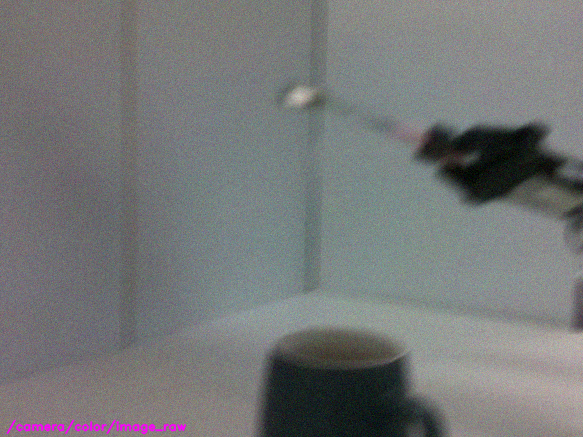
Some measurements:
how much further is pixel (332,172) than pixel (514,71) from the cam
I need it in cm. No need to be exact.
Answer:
16
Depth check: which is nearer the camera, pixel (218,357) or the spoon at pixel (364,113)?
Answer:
pixel (218,357)
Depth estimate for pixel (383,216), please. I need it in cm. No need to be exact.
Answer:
91
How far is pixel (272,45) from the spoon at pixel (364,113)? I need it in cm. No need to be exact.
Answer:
19
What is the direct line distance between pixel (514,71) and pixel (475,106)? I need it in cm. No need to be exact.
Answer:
7
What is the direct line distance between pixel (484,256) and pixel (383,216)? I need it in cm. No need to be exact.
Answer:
17
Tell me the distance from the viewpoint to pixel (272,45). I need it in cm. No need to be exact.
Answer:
84
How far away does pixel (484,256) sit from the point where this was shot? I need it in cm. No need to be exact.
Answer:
83
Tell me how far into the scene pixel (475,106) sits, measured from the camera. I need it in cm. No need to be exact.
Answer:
83
